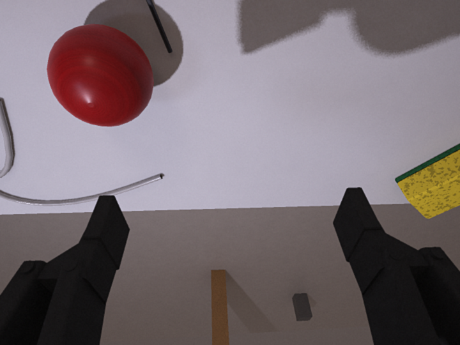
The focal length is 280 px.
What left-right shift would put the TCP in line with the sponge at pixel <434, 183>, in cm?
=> Right by 22.9 centimetres.
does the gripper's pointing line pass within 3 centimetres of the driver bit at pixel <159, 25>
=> Nope.
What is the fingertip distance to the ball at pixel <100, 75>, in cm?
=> 11.2 centimetres.
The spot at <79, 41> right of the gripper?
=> Nope.
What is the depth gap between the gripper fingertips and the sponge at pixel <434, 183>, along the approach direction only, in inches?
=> 4.9 inches.
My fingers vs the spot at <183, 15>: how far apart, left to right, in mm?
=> Left by 30 millimetres.
